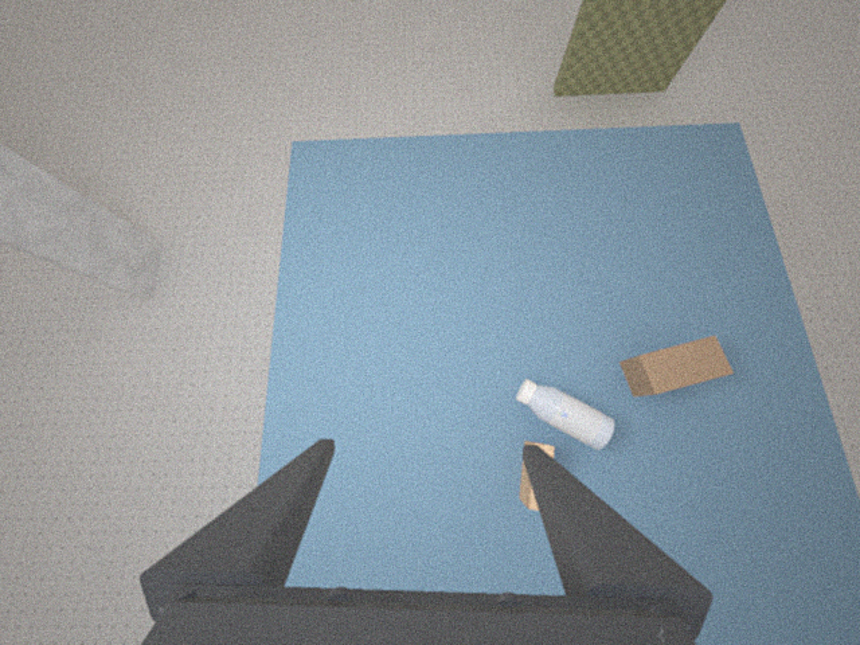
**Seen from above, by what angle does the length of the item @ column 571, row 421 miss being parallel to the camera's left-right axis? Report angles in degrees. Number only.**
29

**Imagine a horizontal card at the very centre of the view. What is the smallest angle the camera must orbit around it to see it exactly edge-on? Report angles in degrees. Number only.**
74

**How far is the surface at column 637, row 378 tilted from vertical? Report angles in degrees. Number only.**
0

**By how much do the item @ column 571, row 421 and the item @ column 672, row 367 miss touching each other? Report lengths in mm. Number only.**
52

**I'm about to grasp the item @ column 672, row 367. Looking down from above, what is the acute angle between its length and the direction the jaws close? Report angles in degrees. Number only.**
16

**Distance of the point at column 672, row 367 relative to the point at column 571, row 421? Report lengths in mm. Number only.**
142

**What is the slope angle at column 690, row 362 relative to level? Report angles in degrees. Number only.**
0

